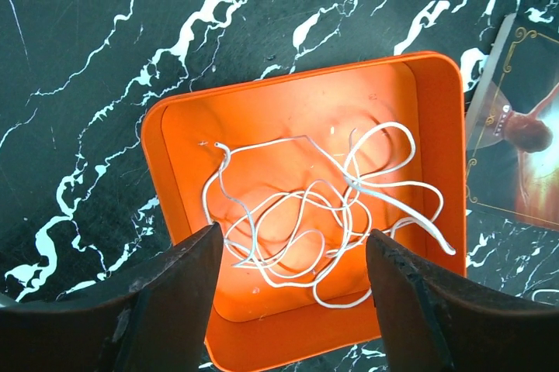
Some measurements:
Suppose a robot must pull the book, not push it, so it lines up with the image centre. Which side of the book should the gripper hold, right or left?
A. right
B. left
B. left
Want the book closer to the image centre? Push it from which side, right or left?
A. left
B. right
B. right
